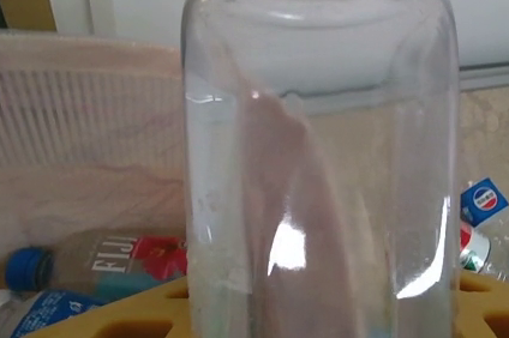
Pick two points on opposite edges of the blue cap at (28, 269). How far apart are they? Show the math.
Physical span ≈ 3.2 cm
Edges: (6, 269), (52, 269)
Span in the image = 52 - 6 = 46 px
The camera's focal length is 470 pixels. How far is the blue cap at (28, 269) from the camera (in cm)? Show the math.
Distance from the camera = focal length · physical span / span in the image = 470 · 3.2 / 46 = 32.7 cm
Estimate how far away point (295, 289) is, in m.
0.058
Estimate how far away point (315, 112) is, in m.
0.063
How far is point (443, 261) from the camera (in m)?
0.063
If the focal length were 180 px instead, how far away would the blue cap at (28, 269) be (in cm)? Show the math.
Distance from the camera = focal length · physical span / span in the image = 180 · 3.2 / 46 = 12.5 cm
